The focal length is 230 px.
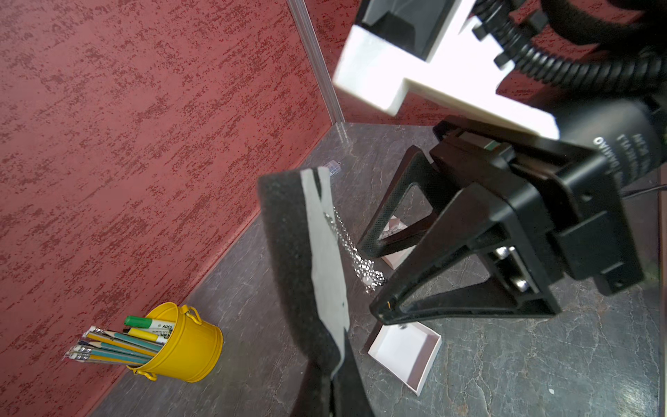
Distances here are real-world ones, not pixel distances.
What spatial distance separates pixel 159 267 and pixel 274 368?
34.4 cm

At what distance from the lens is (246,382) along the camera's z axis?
0.392m

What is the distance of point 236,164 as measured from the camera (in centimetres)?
60.9

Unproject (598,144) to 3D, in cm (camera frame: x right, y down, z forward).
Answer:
(10.7, -2.3, 9.3)

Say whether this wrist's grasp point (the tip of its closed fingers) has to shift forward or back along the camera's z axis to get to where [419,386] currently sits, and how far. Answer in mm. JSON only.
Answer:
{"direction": "forward", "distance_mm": 197}

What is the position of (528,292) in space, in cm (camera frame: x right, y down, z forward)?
(8.5, 3.4, 10.1)

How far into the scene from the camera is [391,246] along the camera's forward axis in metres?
0.175

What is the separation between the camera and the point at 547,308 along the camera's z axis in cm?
10.3

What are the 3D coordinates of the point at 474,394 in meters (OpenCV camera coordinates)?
(0.176, 0.215, 0.286)

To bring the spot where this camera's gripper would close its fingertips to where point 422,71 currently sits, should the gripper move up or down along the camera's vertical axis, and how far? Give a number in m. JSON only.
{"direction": "up", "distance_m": 0.099}

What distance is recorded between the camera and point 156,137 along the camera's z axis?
46.6 cm

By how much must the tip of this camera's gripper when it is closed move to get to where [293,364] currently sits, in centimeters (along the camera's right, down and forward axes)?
(-6.2, 19.0, 28.9)

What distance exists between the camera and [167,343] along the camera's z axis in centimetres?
35.8

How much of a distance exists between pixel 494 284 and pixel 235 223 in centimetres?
63.1

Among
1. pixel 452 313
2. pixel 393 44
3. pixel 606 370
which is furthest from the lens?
pixel 606 370

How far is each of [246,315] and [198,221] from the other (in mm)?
246

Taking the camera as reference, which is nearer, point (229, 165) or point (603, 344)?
point (603, 344)

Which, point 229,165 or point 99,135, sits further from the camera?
point 229,165

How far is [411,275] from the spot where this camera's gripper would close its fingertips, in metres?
0.045

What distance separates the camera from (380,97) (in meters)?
0.094

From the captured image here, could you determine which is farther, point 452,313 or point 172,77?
point 172,77

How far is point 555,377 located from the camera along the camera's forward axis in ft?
0.891

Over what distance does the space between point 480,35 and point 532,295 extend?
0.335ft

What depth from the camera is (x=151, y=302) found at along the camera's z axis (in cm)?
53.1

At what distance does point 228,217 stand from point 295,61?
459mm

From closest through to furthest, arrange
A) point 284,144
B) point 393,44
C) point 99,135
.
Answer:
point 393,44
point 99,135
point 284,144

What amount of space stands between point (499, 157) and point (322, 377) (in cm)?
10.7
